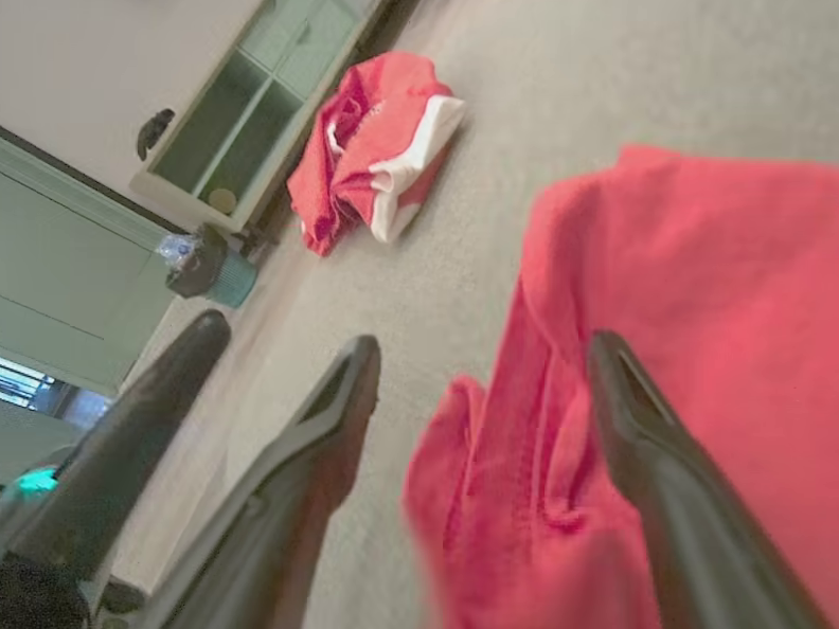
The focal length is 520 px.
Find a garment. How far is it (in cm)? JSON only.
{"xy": [389, 120], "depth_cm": 36.8}
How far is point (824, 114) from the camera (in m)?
0.15
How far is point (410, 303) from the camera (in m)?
0.30
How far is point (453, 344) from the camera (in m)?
0.24
